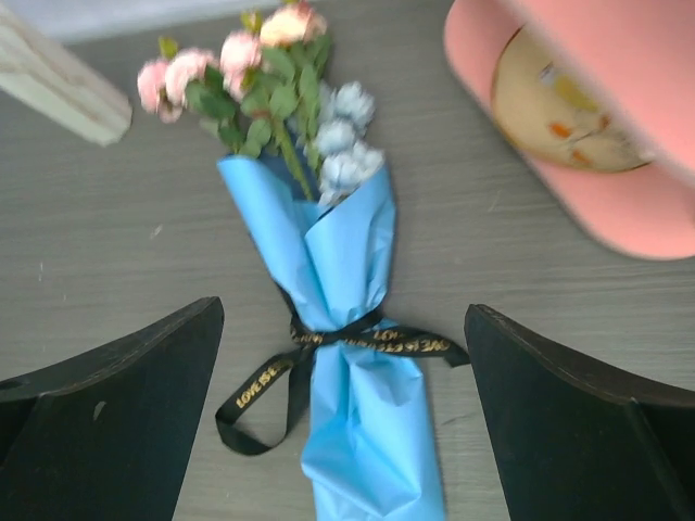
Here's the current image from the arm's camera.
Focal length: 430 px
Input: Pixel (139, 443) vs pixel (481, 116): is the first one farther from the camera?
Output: No.
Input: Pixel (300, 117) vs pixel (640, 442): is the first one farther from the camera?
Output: Yes.
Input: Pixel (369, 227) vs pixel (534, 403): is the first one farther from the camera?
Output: Yes.
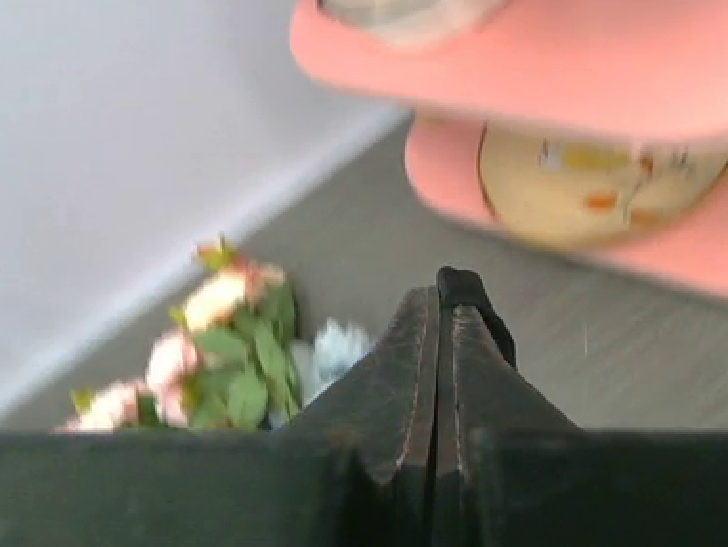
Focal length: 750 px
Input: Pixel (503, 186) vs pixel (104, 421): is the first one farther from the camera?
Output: No.
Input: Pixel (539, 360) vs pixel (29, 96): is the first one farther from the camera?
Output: No.
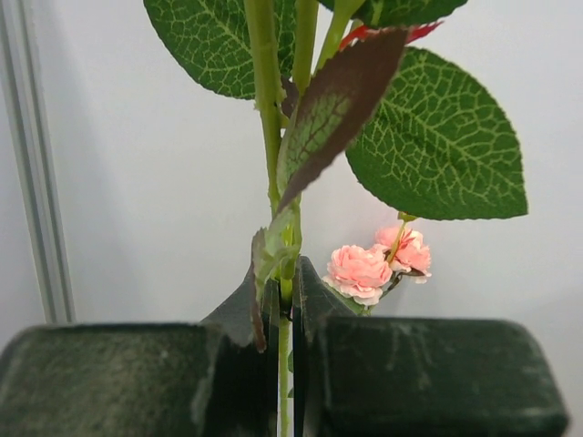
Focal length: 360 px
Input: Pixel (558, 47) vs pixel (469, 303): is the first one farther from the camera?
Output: No.
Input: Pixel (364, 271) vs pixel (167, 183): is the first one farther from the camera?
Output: No.
